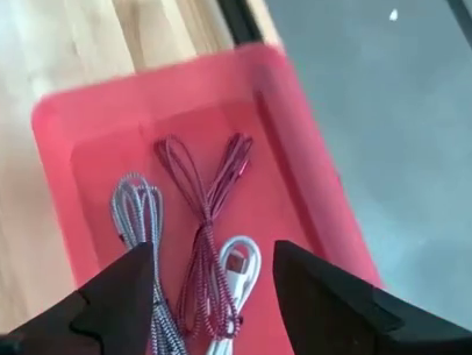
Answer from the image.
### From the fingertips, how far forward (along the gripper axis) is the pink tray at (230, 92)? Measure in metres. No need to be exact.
0.25m

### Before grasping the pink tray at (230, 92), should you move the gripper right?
Yes

